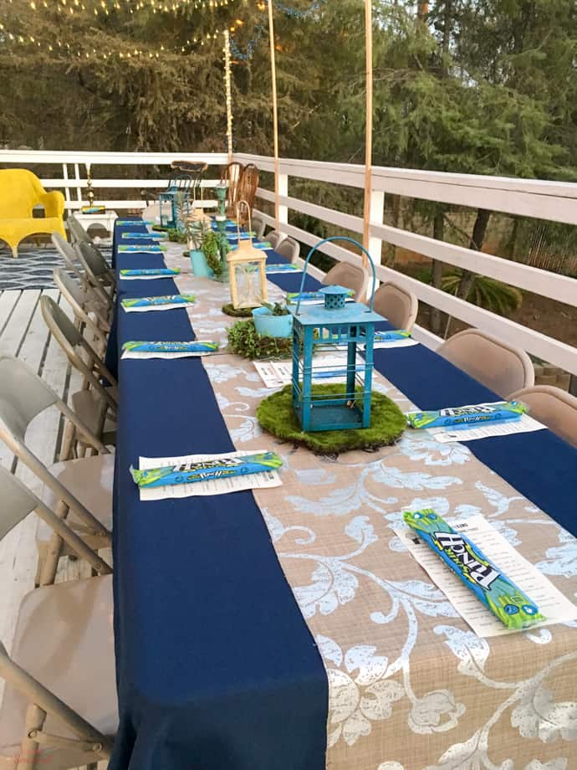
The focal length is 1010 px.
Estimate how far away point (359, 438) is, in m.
1.81
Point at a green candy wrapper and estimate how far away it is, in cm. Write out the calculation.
Pixel: (476, 571)
Edge pixels: (405, 512), (533, 624)
Span in pixels = sqrt((533 - 405)^2 + (624 - 512)^2) = 170 px
True span ≈ 24.6 cm
Distance = focal length * true span / span in pixels = 1010 * 24.6 / 170 = 146.2 cm
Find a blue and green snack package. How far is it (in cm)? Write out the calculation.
Pixel: (207, 470)
Edge pixels: (134, 479), (281, 460)
Span in pixels = sqrt((281 - 134)^2 + (479 - 460)^2) = 148 px
True span ≈ 25.0 cm
Distance = focal length * true span / span in pixels = 1010 * 25.0 / 148 = 170.6 cm
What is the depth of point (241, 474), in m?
1.71
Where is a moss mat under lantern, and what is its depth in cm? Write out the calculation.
Pixel: (332, 440)
Edge pixels: (257, 417), (404, 428)
Span in pixels = sqrt((404 - 257)^2 + (428 - 417)^2) = 147 px
True span ≈ 27.2 cm
Distance = focal length * true span / span in pixels = 1010 * 27.2 / 147 = 186.9 cm
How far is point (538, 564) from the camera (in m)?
1.50
